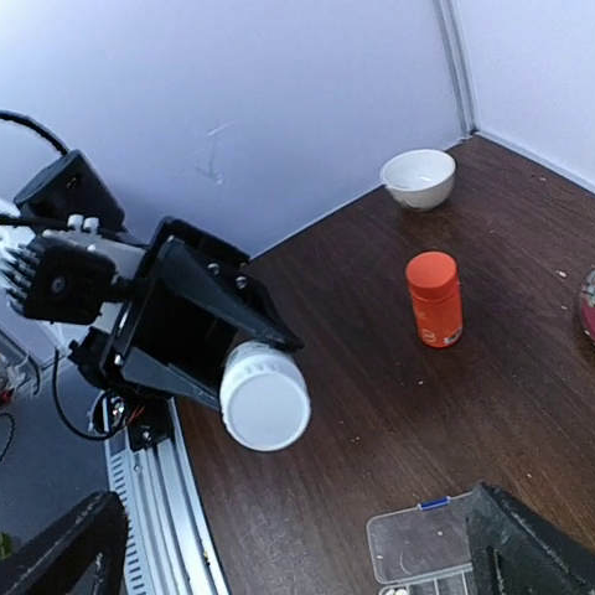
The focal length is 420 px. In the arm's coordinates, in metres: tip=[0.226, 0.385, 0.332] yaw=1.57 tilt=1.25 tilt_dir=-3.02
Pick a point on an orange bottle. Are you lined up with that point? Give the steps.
Orange bottle: pixel (430, 273)
Spot straight below the gripper: below the picture
Offset right in the picture ≈ 0.073 m
Offset up in the picture ≈ 0.281 m
Picture right, in the arm's axes = (cos(yaw), sin(yaw)) = (cos(1.57), sin(1.57)) = (0.001, 1.000)
Picture up, in the arm's axes = (-sin(yaw), cos(yaw)) = (-1.000, 0.001)
Move = offset right × picture right + offset up × picture up = 0.073 × (0.001, 1.000) + 0.281 × (-1.000, 0.001) = (-0.281, 0.073) m
New position = tip + move = (0.226, 0.385) + (-0.281, 0.073) = (-0.055, 0.458) m
Length of the move = √((-0.281)² + 0.073²) = 0.290 m
Lined up (within 0.02 m)? 0.290 ≥ 0.02, so no
